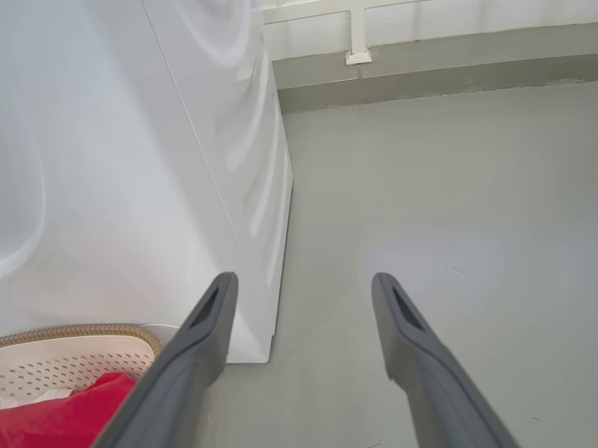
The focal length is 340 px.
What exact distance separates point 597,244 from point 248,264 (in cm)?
54.5

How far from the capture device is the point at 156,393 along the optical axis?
0.205ft

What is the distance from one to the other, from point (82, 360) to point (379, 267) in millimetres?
445

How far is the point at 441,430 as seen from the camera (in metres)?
0.058

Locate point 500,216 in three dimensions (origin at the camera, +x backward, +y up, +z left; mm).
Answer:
(-602, 13, -353)

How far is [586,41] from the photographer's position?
93.8cm

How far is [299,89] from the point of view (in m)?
0.998

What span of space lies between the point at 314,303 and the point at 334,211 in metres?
0.220

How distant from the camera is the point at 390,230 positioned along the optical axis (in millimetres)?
619

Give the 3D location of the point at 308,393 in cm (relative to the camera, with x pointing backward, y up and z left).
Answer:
(-42.1, -22.1, -1.2)

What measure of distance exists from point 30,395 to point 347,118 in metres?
0.896

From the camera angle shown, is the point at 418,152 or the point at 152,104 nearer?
the point at 152,104

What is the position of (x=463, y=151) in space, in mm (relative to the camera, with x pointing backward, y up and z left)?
(-760, 156, -358)

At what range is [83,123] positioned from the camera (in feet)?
0.684

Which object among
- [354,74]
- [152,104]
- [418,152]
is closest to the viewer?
[152,104]

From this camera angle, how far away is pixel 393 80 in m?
0.960

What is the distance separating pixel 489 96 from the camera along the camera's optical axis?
3.039 ft

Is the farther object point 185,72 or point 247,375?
point 247,375

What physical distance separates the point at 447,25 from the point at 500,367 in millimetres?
1091

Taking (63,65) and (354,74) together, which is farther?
(354,74)

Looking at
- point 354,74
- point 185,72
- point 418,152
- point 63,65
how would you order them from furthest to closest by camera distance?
1. point 354,74
2. point 418,152
3. point 185,72
4. point 63,65

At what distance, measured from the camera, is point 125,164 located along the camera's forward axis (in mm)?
227

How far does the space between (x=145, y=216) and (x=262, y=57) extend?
1.281ft
